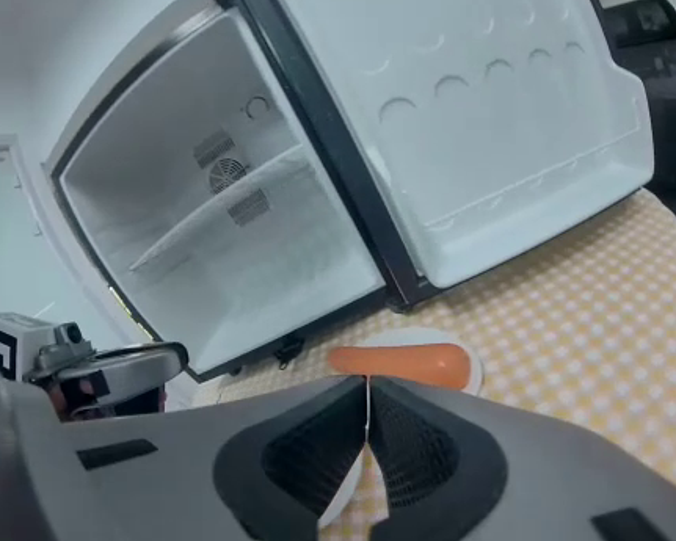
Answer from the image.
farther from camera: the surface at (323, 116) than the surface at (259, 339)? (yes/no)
No.

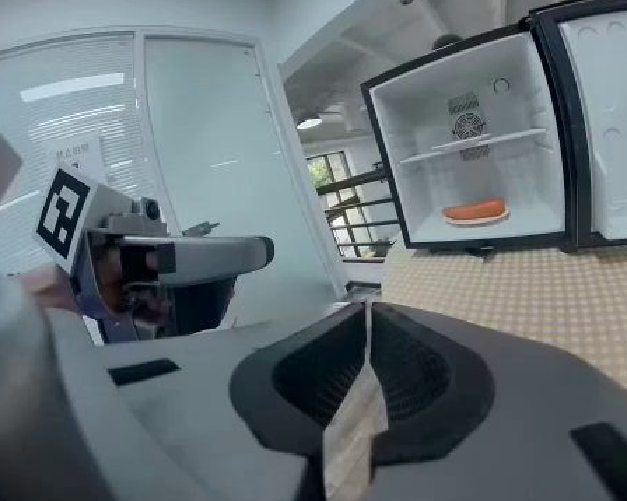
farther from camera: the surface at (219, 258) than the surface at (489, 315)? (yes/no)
No.

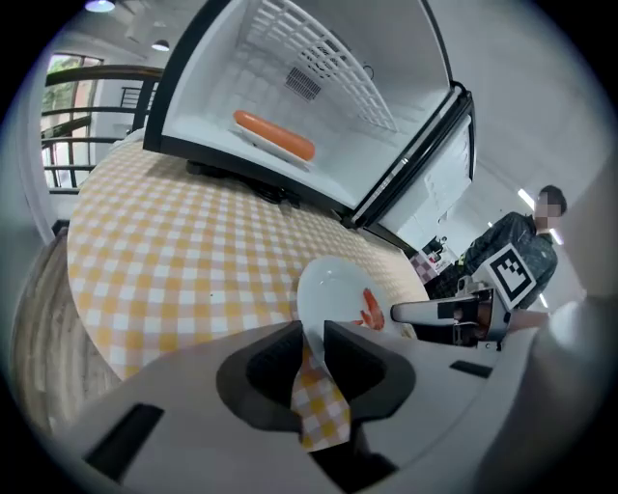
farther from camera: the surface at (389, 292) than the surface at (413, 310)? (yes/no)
Yes.

